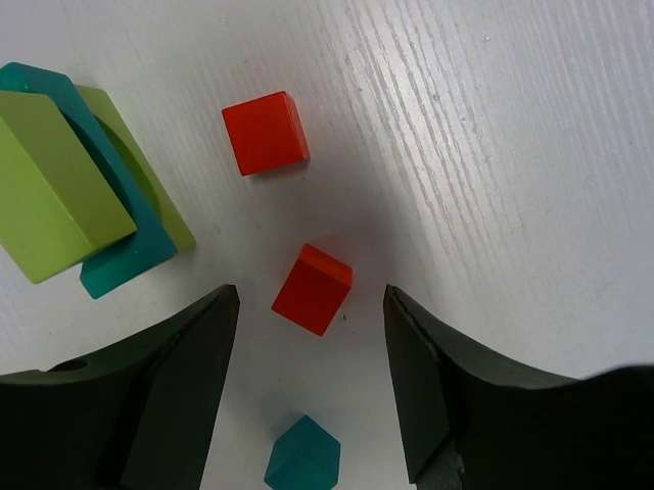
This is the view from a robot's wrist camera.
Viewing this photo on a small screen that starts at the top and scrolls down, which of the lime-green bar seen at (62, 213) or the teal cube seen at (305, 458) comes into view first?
The lime-green bar
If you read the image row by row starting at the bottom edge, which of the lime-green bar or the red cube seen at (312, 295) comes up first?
The red cube
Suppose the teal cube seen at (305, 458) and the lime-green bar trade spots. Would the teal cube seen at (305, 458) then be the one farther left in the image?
Yes
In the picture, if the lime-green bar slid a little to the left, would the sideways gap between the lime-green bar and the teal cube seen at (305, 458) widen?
Yes
